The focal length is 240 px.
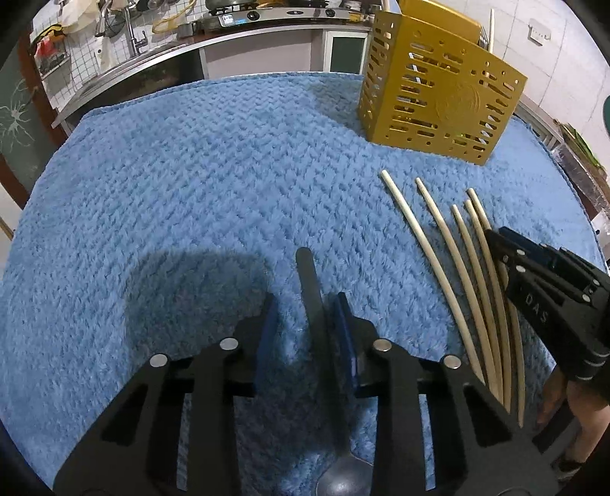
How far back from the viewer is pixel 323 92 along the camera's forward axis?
26.0 cm

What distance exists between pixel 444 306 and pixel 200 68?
39.46 inches

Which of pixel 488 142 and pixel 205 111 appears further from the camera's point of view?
pixel 205 111

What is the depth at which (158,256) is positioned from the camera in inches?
5.38

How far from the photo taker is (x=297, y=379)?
0.106 meters

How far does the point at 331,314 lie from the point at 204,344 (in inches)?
2.84

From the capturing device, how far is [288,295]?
0.129 metres

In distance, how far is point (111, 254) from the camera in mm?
135

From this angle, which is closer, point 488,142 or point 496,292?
point 496,292

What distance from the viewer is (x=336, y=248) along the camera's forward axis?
14.5cm

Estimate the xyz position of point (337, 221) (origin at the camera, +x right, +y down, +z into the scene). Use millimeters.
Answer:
(22, -14, 156)

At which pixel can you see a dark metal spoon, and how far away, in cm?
[310,289], 13.1 cm

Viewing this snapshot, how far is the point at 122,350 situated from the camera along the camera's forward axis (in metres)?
0.103

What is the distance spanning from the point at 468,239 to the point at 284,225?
139mm

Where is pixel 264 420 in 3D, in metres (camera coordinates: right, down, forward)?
(-0.020, 0.090, 0.093)

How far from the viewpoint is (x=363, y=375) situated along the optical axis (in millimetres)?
67

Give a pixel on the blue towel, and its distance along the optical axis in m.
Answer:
(190, 182), 0.170 m

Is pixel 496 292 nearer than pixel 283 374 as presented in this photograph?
No

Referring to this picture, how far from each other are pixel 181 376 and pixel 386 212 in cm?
15.6
